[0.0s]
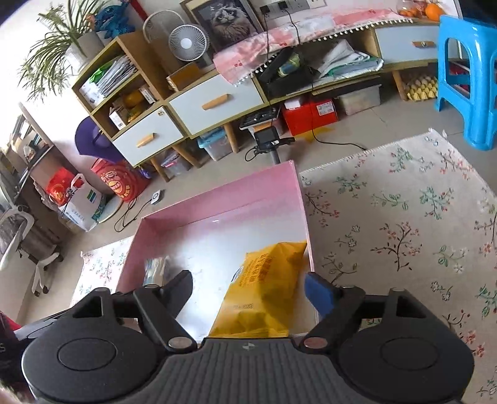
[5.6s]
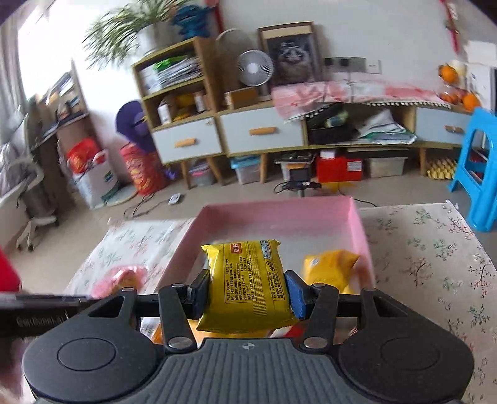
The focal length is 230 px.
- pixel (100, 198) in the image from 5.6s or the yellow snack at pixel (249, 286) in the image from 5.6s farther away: pixel (100, 198) in the image from 5.6s
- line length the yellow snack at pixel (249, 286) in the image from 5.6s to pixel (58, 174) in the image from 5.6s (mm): 2290
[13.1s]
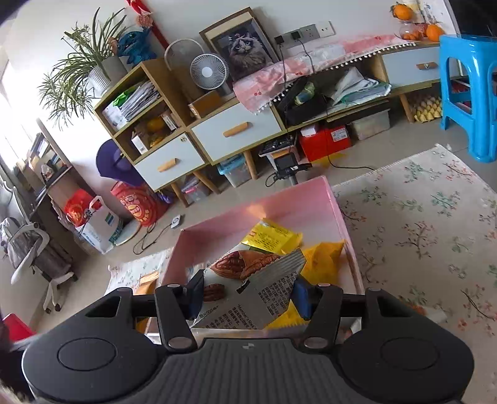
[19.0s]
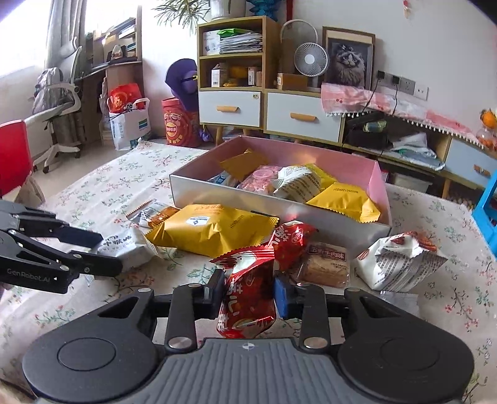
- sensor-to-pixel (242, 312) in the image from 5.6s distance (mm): 107
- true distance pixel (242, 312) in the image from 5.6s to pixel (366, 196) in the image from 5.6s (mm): 982
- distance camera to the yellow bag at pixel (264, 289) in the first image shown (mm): 159
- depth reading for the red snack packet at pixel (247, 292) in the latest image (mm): 113
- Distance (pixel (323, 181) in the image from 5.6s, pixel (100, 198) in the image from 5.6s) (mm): 1511
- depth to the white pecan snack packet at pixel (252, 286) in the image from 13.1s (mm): 112
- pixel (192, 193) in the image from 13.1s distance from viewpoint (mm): 1277
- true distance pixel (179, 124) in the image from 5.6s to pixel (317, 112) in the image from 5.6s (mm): 650
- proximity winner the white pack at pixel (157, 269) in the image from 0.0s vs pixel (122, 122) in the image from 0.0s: white pack at pixel (157, 269) in the image from 0.0s
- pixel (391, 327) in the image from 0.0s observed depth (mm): 54
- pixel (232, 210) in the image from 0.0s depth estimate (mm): 319
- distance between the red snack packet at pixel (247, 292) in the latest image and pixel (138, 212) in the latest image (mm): 208
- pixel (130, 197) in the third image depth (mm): 1309
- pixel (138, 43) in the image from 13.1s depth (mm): 887
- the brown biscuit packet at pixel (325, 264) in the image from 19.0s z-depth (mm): 179
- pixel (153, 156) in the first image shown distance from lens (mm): 1094
